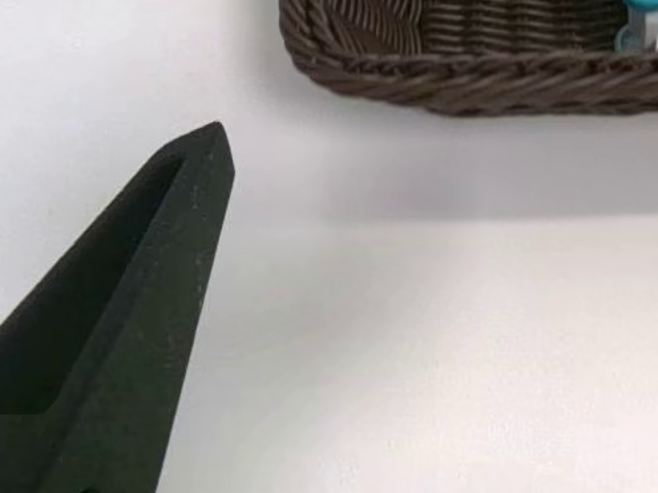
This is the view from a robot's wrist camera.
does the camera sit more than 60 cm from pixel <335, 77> No
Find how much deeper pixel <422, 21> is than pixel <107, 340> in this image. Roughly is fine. 30 cm more distance.
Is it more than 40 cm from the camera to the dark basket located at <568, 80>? No
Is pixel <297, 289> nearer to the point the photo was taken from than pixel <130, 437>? No
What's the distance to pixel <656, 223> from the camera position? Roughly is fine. Maybe 35 cm.
